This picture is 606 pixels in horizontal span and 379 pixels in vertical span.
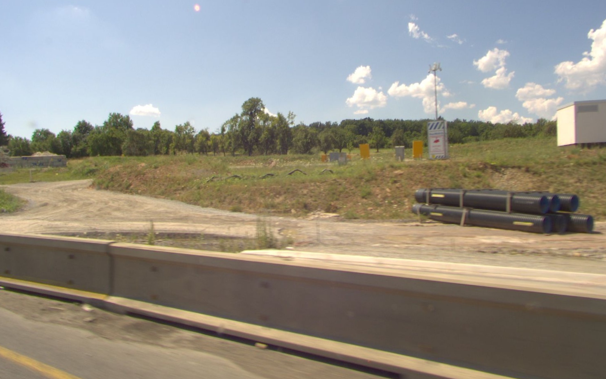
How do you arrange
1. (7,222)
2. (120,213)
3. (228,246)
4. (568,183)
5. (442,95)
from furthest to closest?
(442,95)
(568,183)
(120,213)
(7,222)
(228,246)

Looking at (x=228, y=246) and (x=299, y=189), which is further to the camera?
(x=299, y=189)

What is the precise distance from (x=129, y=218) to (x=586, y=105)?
30491 mm

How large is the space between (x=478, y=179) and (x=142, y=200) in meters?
21.2

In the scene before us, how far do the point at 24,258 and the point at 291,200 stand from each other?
18490mm

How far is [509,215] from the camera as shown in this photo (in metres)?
16.6

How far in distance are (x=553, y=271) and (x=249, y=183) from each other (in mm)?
20729

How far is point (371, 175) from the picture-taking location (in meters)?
25.1

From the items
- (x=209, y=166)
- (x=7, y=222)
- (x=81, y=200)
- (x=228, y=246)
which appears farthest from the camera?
(x=209, y=166)

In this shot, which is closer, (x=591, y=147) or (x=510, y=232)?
(x=510, y=232)

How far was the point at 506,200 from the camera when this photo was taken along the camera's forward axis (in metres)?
16.7

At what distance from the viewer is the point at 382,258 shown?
860cm

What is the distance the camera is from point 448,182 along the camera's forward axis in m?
24.0

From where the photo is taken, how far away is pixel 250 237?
13.9m

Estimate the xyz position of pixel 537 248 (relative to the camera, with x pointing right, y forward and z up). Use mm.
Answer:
(6988, 12451, -1695)

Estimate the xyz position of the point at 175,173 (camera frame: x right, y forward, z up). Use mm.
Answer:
(-10179, 31393, 1190)

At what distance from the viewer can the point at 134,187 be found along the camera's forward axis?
1164 inches

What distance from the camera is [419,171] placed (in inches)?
983

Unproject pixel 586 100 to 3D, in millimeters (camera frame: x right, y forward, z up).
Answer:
(19519, 28781, 5882)

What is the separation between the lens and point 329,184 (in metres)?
24.9

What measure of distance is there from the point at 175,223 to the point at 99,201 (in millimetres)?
11967

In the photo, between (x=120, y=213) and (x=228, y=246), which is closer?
(x=228, y=246)

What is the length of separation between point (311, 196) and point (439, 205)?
7.48 metres
